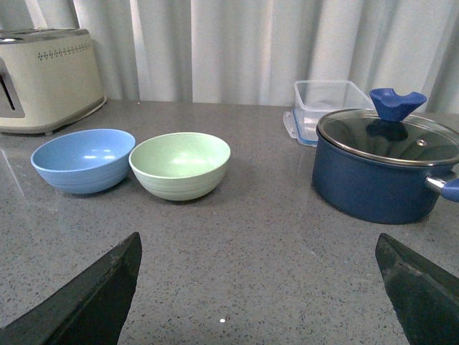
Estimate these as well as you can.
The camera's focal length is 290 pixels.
<question>If someone blew on the blue bowl at x=84, y=162 from the side facing the middle of the photo, which way would it drift in the image, left or right?</question>
<answer>Left</answer>
<question>Which half of the picture would contain the blue bowl at x=84, y=162, right or left, after a flip that keeps the top and bottom edges where they are?</question>
<answer>Right</answer>
